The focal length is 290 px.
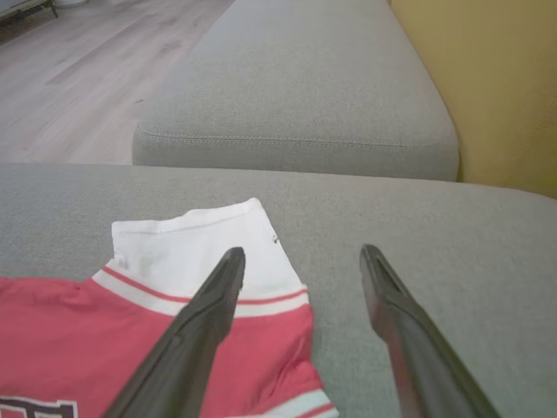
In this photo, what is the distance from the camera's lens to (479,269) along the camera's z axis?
22.3cm

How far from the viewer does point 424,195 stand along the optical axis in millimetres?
300

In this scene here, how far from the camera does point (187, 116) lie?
474 millimetres

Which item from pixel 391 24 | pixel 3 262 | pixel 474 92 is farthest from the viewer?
pixel 391 24

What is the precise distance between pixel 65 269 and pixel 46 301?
0.107 ft

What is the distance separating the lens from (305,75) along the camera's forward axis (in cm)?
51.8

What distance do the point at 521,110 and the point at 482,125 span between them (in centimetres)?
7.1

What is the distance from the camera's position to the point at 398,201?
0.959 ft

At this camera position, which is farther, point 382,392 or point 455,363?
point 382,392

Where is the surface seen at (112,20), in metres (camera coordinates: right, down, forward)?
(-1.203, -1.368, 2.205)

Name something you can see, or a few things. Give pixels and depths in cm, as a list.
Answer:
- floor [42,87]: 143.5 cm
- mustard-yellow upholstered panel [552,98]: 31.5 cm

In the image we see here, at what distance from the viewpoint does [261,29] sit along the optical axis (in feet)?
2.300

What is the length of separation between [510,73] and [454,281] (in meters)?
0.335

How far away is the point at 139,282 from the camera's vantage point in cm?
21.1

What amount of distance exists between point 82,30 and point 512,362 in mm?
2737

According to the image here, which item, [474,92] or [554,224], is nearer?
[554,224]

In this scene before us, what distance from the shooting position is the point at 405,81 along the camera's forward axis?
0.518 meters

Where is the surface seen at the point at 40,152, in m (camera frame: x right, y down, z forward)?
(-0.844, -0.197, 1.061)
